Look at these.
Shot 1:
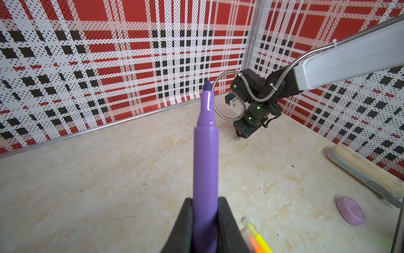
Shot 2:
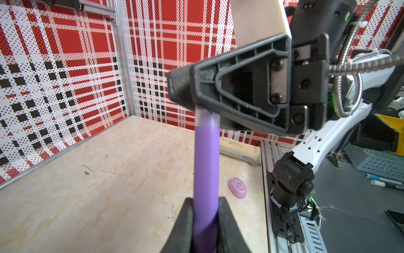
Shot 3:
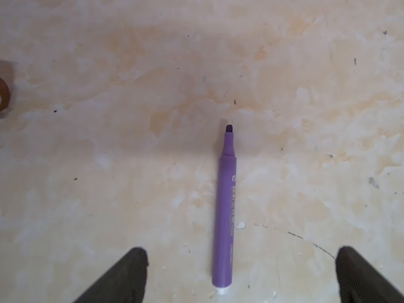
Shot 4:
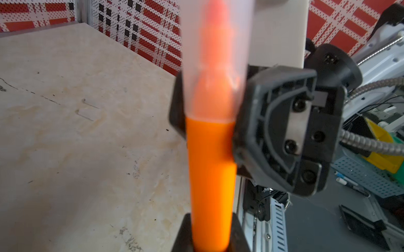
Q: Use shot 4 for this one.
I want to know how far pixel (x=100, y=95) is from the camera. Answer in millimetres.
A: about 461 mm
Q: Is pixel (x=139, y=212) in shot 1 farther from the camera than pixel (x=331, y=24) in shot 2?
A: yes
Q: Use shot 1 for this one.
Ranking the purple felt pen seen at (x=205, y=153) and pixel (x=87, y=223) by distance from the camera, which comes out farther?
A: pixel (x=87, y=223)
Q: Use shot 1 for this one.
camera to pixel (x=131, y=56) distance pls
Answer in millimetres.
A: about 498 mm
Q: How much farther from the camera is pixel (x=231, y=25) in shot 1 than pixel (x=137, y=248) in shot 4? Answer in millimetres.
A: 376 mm
